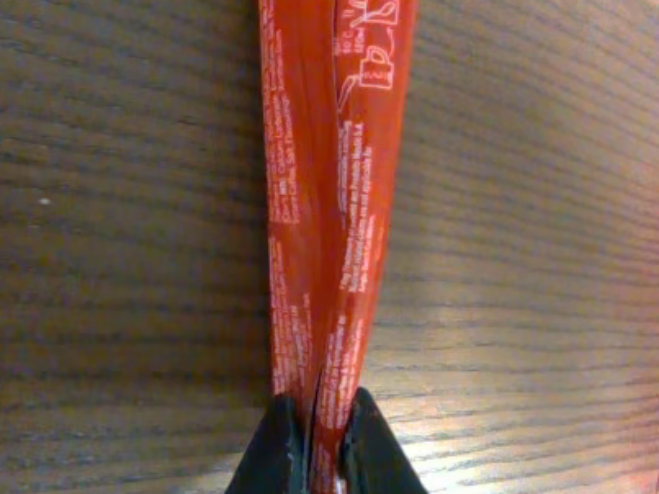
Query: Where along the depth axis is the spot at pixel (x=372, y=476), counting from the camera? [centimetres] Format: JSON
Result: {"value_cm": 6.5}
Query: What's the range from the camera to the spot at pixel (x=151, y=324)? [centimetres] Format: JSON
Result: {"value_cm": 8.6}
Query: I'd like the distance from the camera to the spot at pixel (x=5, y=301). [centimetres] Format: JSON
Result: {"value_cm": 7.4}
